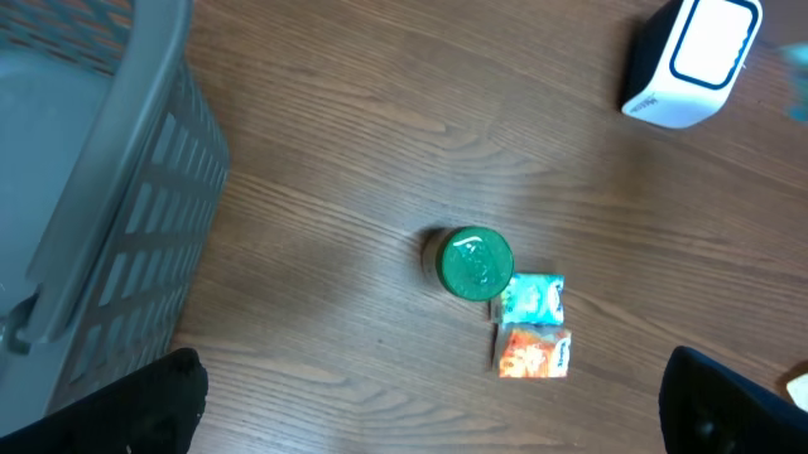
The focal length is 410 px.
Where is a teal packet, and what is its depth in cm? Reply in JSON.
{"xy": [525, 303], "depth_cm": 41.6}
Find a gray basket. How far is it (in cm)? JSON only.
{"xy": [114, 146], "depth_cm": 13.3}
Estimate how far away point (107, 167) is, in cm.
13.2
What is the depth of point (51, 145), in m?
0.35
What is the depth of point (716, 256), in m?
0.49
